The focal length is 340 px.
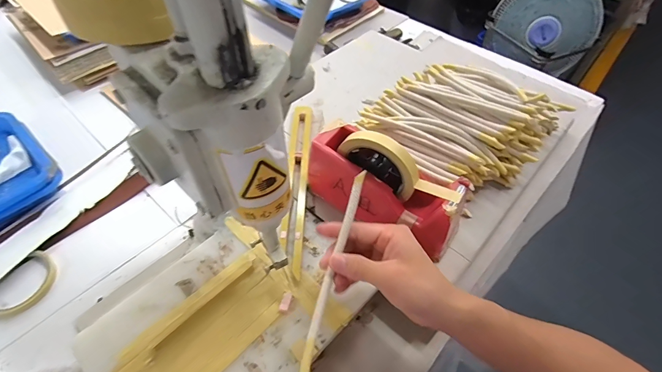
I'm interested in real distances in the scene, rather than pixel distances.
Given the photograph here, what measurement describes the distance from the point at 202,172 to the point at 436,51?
0.647m

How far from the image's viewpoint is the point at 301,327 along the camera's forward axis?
379 millimetres

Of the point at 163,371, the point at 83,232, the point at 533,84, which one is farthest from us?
the point at 533,84

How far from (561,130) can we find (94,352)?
0.716 metres

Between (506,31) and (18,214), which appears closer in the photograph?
(18,214)

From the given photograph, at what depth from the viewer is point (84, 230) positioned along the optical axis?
510mm

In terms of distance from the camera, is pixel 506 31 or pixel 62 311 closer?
pixel 62 311

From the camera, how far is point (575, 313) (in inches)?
48.65

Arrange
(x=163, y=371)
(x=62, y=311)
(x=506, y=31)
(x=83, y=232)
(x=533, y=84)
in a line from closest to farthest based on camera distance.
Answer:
(x=163, y=371)
(x=62, y=311)
(x=83, y=232)
(x=533, y=84)
(x=506, y=31)

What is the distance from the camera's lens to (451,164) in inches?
18.00

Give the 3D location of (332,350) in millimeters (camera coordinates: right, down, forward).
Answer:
(2, 204, 424)

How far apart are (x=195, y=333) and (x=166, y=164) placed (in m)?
0.224

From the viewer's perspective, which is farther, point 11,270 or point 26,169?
point 26,169

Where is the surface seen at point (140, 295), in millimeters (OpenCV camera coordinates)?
(-221, 127, 397)

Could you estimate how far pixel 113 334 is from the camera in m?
0.371

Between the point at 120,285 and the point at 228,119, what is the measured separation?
0.389 m

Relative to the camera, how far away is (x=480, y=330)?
0.328 m

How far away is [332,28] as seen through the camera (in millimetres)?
821

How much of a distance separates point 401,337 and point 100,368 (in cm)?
33.5

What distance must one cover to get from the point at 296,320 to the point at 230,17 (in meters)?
0.316

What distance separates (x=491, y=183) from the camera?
1.642 feet

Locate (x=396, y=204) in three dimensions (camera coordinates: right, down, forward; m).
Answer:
(0.077, 0.021, 0.402)

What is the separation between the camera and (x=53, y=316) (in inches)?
17.13
